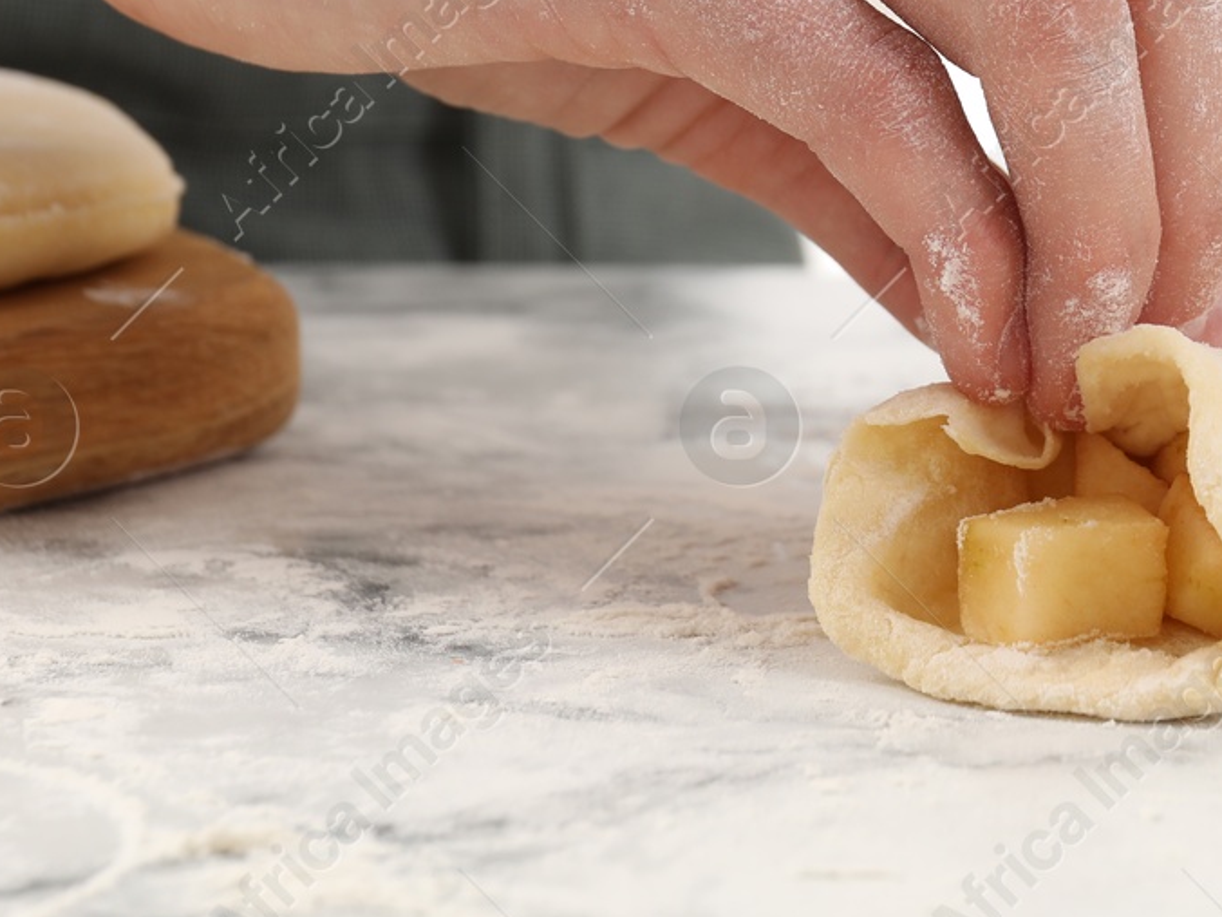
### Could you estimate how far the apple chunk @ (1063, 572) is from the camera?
About 0.582 m

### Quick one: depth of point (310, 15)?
About 0.589 m

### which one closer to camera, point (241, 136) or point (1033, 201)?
Point (1033, 201)

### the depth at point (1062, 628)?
About 0.581 m

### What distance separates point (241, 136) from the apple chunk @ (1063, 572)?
About 0.319 m

